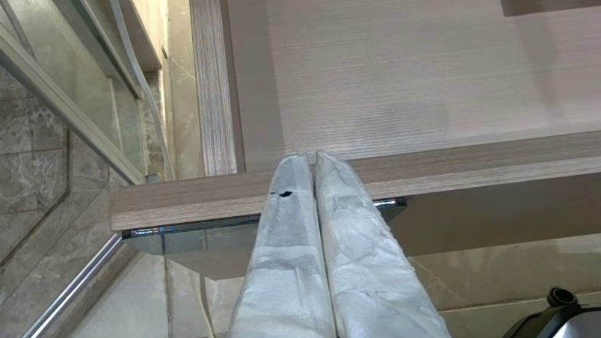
- Could you tell me how far apart the surface at (304, 123) and the surface at (211, 74) really are? Answer in centimetres. No need to be exact.
- 14 centimeters
- I want to know how far the surface at (285, 87) is from the camera. Answer in centimetres. No need to be exact.
- 38 centimeters
- Quick one: depth of the surface at (283, 122)? Answer in centimetres. No need to be exact.
- 37 centimeters
- The surface at (182, 303) — depth? Answer in centimetres. No need to be exact.
- 56 centimeters
